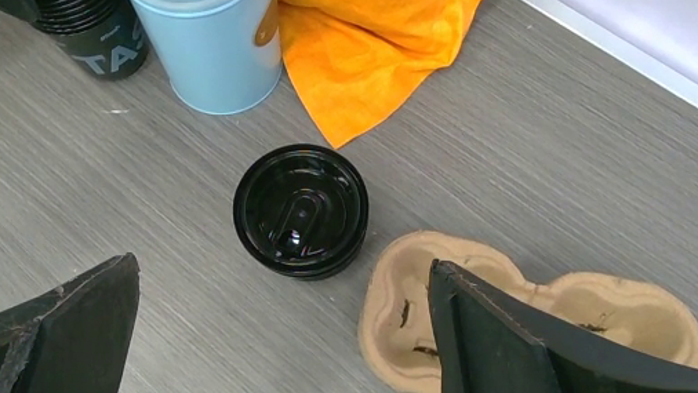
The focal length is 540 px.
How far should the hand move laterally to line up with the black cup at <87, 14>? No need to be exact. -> 146 millimeters left.
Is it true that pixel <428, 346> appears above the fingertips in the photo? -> No.
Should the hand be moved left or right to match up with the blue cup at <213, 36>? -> Confirmed: left.
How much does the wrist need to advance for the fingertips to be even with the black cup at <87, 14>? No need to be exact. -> About 275 millimeters.
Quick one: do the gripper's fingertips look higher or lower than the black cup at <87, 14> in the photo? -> In the photo, the gripper's fingertips appear lower than the black cup at <87, 14>.
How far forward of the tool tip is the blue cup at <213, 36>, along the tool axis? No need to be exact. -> 251 millimeters in the pointing direction.
